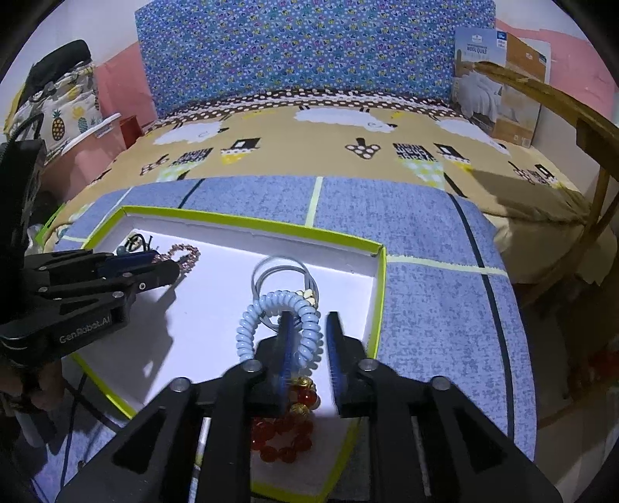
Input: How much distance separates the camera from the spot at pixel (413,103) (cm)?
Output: approx. 88.3 centimeters
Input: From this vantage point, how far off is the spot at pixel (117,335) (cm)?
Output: approx. 13.9 centimeters
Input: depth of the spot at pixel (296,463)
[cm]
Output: approx. 9.0 centimeters
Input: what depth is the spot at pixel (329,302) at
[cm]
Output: approx. 15.7 centimeters
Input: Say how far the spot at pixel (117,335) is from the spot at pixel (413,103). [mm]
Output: approx. 1288 millimeters
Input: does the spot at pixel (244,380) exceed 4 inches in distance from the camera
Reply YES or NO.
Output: NO
